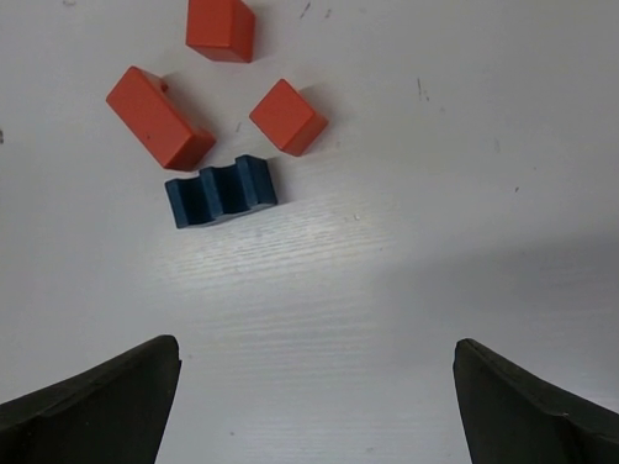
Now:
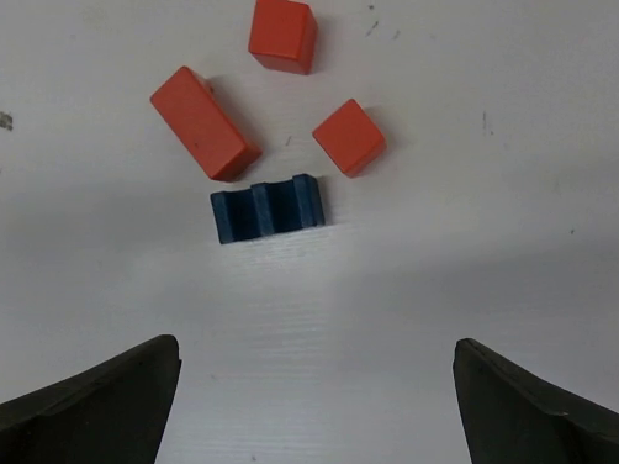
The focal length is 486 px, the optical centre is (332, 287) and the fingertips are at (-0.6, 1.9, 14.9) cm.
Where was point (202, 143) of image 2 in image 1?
[153, 136]
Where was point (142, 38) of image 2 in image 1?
[101, 45]
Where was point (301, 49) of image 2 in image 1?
[234, 38]
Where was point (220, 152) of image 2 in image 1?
[170, 142]
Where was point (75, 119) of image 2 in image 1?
[52, 126]
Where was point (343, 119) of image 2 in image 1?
[275, 99]
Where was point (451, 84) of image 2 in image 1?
[384, 56]
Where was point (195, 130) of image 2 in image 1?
[146, 124]
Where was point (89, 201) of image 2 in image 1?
[67, 201]
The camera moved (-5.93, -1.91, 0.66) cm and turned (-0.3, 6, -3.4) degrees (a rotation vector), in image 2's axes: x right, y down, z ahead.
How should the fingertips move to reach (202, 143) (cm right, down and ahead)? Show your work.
In image 1: (153, 136)
Lens distortion: small
Corrected for the turn = (153, 136) rotated by (0.3, -6, 3.4) degrees = (102, 114)
Parallax in x = 102 - 202 = -100 px
Pixels from centre = 102 - 332 = -230 px
Depth = (focal length * move right - pixels from centre * move ahead) / parallax = (486 * (-5.93) - (-230) * 0.66) / (-100) = (-2881.98 - (-151.8)) / (-100) = -2730.18 / (-100) = 27.3 cm
Right of the camera = (x - centre x) * depth / focal length = (202 - 332) * 27.3 / 486 = -7.3 cm
Down from the camera = (y - centre y) * depth / focal length = (143 - 287) * 27.3 / 486 = -8.1 cm
Offset = (right, down, depth) - fingertips = (-7.3, -8.1, 27.3) - (-0.6, 1.9, 14.9) = (-6.7, -10.0, 12.4) cm
Would closing now pinch that exact spot? no
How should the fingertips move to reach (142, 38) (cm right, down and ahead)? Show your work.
In image 1: (101, 45)
Lens distortion: small
Corrected for the turn = (101, 45) rotated by (0.3, -6, 3.4) degrees = (51, 12)
Parallax in x = 51 - 142 = -91 px
Pixels from centre = 51 - 332 = -281 px
Depth = (focal length * move right - pixels from centre * move ahead) / parallax = (486 * (-5.93) - (-281) * 0.66) / (-91) = (-2881.98 - (-185.46)) / (-91) = -2696.52 / (-91) = 29.6 cm
Right of the camera ≈ -11.8 cm
Down from the camera ≈ -15.3 cm
Offset = (right, down, depth) - fingertips = (-11.8, -15.3, 29.6) - (-0.6, 1.9, 14.9) = (-11.2, -17.2, 14.7) cm
Would closing now pinch that exact spot? no
